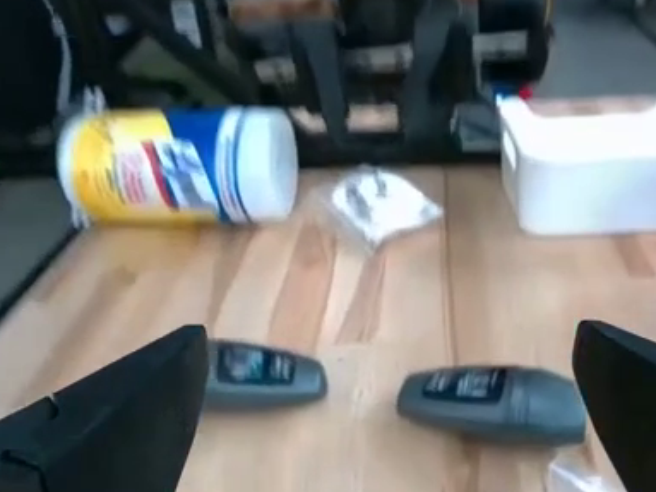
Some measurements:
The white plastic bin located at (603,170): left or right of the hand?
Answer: right
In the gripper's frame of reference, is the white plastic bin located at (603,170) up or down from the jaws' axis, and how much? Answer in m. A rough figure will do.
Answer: 0.04 meters down
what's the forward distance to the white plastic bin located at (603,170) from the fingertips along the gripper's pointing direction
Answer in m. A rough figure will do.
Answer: 0.35 meters
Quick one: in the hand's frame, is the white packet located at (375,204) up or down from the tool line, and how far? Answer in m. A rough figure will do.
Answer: 0.08 meters down
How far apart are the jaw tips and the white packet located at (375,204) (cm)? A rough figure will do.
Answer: 40 centimeters
